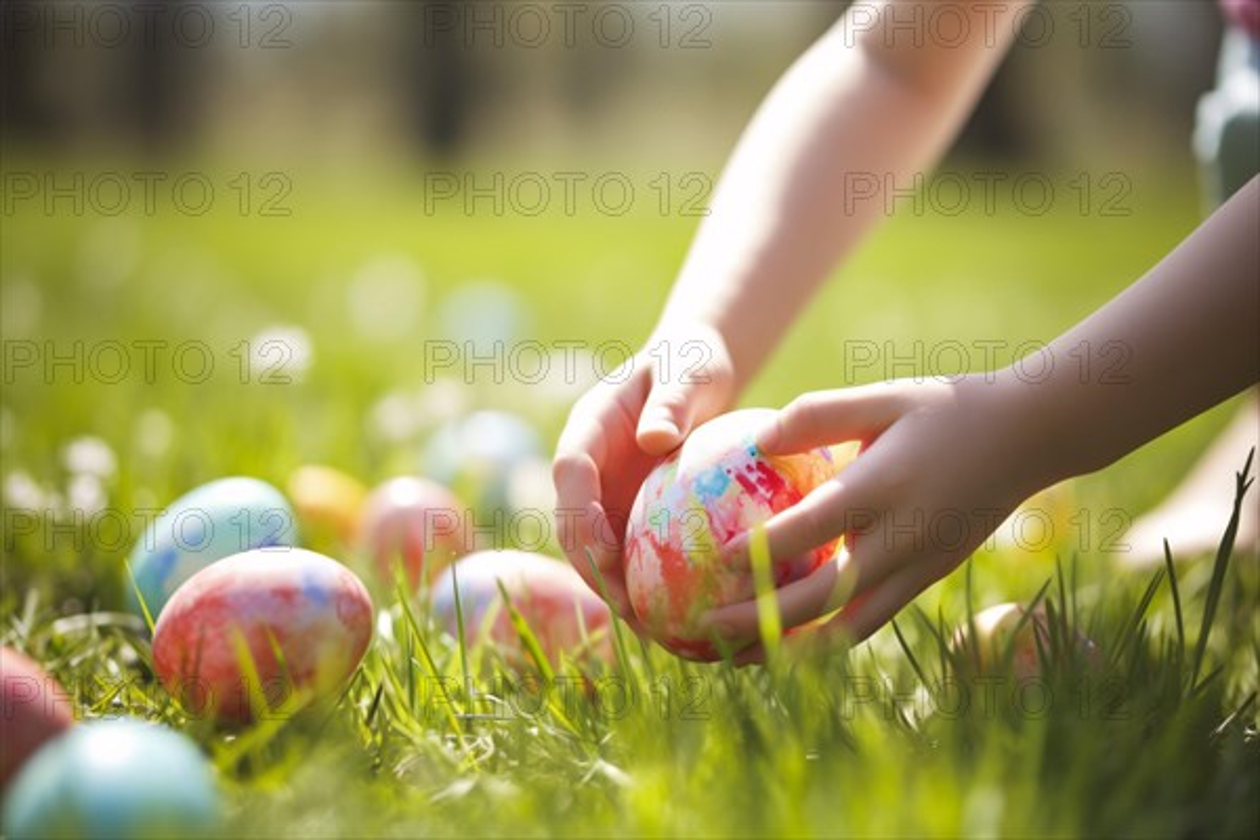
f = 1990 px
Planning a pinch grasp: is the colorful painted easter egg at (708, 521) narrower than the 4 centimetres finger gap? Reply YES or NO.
NO
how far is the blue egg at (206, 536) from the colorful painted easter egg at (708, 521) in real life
Just about 19.0 centimetres.
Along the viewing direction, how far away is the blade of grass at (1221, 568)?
Roughly 58.8 centimetres from the viewpoint.
